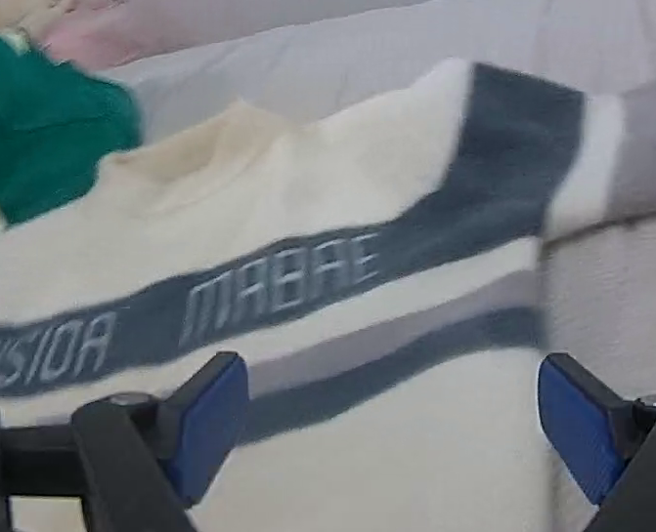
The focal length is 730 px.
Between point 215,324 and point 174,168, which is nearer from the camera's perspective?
point 215,324

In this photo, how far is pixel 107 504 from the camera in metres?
0.072

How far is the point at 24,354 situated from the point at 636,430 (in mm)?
457

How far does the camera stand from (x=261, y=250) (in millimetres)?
489

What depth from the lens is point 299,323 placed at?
0.409 m

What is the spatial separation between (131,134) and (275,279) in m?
0.377

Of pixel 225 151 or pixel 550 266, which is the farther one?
pixel 225 151

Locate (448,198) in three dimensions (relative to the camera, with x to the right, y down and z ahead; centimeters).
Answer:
(7.7, -4.3, 45.9)

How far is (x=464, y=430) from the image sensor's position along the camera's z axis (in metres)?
0.307

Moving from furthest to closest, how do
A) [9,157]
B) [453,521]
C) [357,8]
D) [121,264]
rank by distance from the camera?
1. [357,8]
2. [9,157]
3. [121,264]
4. [453,521]

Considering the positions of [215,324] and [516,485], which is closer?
[516,485]

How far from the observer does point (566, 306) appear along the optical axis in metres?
0.347

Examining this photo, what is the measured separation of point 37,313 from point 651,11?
61.1 cm

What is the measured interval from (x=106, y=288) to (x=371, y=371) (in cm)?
23.5

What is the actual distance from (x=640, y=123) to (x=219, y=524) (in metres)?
0.348

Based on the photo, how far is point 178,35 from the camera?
201.5cm

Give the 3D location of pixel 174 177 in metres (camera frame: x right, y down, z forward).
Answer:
(-0.129, -0.073, 0.591)

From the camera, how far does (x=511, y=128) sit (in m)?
0.472

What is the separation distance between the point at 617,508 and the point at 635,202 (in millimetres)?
349

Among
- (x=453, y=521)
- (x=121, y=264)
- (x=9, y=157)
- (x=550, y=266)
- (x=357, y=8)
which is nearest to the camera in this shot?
(x=453, y=521)

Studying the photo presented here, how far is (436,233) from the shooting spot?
1.414ft

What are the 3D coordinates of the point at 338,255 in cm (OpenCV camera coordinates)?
(0.7, -0.7, 45.1)

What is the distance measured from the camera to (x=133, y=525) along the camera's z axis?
0.068 meters
